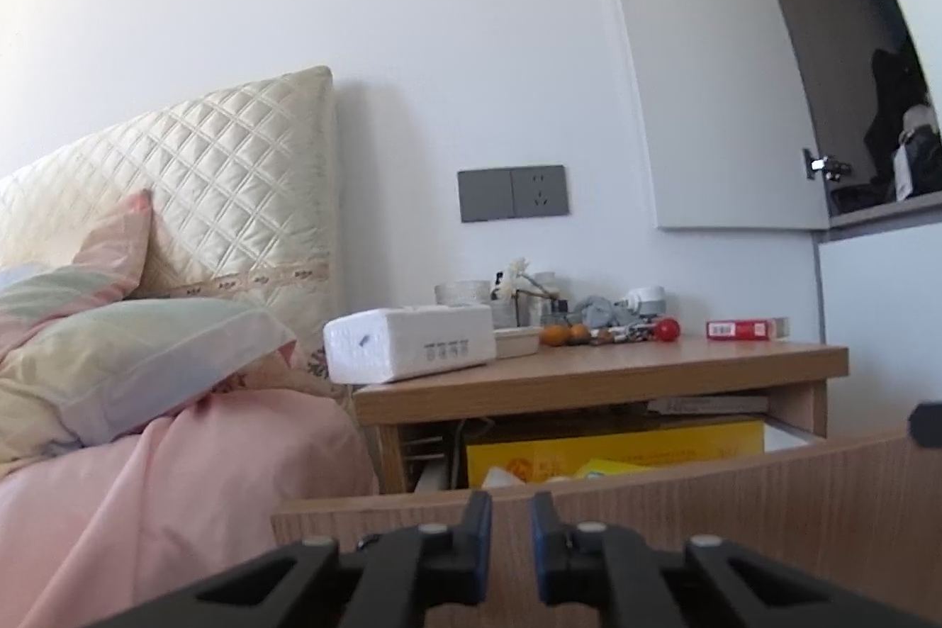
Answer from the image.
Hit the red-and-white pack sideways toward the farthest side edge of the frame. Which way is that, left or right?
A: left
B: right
A
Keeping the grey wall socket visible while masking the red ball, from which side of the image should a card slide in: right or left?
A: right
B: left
A
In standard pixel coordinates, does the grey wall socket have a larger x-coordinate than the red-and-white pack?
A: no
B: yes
A
